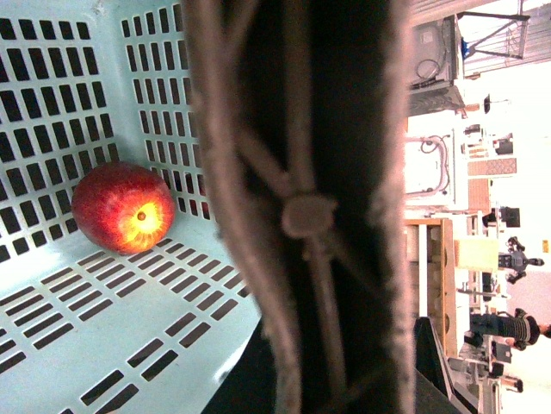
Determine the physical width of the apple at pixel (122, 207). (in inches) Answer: 3.2
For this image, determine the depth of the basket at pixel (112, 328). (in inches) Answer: 9.5
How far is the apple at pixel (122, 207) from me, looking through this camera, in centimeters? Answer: 27.2
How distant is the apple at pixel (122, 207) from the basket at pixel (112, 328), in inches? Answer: 3.6
